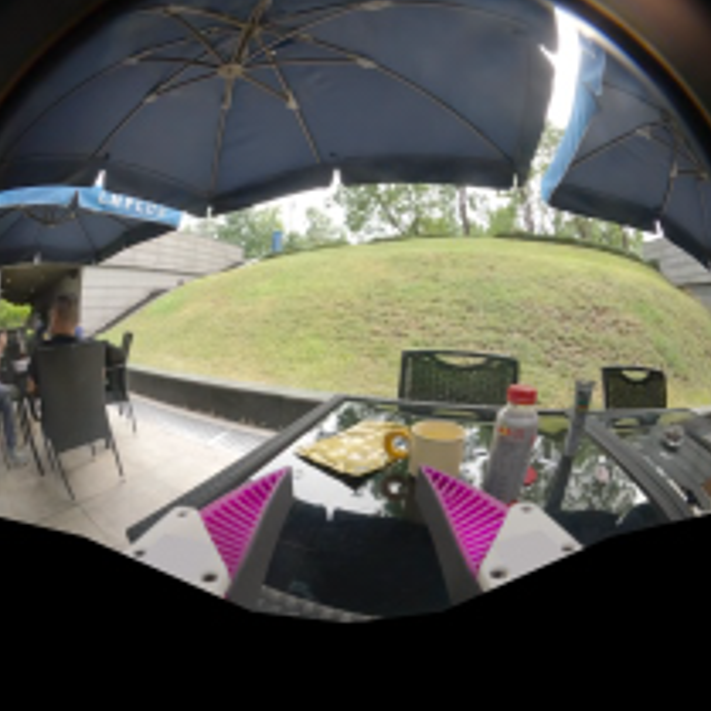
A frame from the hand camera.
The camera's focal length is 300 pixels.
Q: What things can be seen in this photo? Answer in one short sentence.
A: There are patio umbrellas, chairs, a glass-topped table with a mug, a bottle and a yellow patterned cloth-like item, a gripper, a seated person and a grassy slope.
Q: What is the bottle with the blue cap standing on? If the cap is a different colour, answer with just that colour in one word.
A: Red
Q: Give me the depth of point 311,226. (in meters)
A: 4.86 meters
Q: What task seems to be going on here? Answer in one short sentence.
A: The gripper seems to be about to handle the items on the outdoor table, perhaps the mug, though the exact task isn't clear.
Q: Give the 3D distance separating the dark tabletop at pixel 341,559 and point 301,386. (in meters)
A: 3.12 meters
Q: Please identify which of point 284,413 and point 301,386 is nearest the camera.
A: point 284,413
